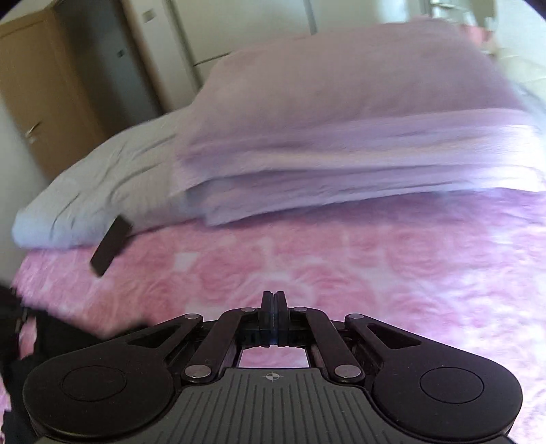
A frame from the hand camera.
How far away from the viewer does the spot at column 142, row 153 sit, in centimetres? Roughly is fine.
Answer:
It's 57 cm away.
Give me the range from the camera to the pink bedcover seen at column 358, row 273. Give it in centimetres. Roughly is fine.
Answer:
It's 34 cm away.
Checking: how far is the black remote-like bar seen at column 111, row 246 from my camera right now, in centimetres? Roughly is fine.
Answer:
That's 51 cm.
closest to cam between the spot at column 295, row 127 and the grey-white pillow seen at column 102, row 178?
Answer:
The spot at column 295, row 127, I think.
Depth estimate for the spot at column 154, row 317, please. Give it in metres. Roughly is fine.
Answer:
It's about 0.37 m away.
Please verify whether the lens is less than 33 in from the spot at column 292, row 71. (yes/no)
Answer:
Yes
